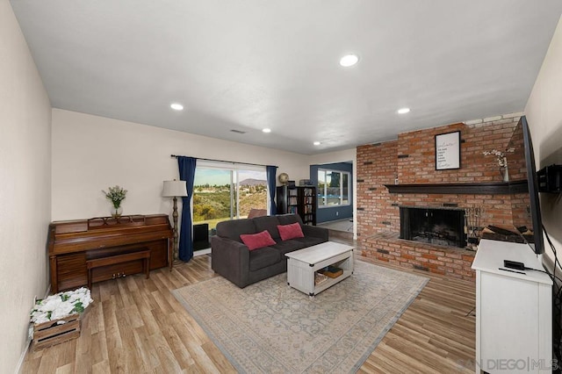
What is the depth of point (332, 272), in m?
3.143
